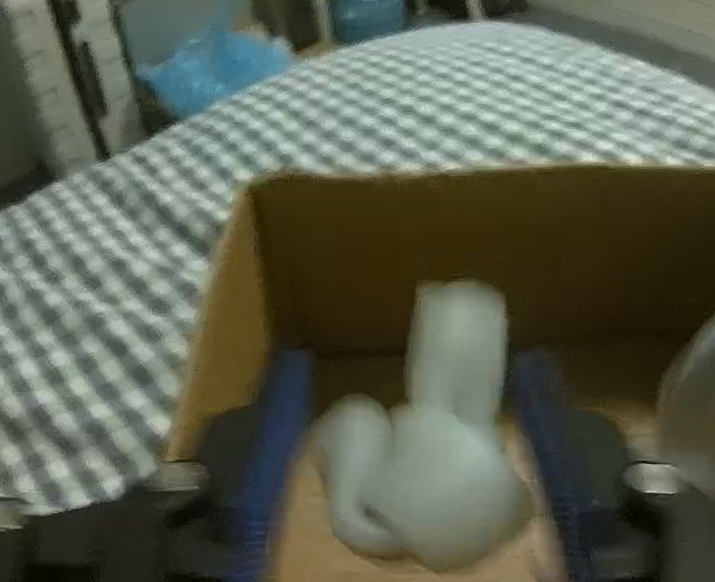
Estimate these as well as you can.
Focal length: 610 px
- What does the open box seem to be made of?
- Brown cardboard
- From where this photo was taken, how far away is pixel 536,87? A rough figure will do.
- Around 0.43 m.
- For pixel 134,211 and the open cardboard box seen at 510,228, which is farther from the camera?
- Pixel 134,211.
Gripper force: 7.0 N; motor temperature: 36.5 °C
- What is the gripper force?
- The gripper force is 7.0 N.
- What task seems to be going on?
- Picking up or placing a whitish object
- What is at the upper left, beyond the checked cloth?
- It looks like a crumpled blue plastic bag.
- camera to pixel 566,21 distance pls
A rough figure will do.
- Around 2.10 m.
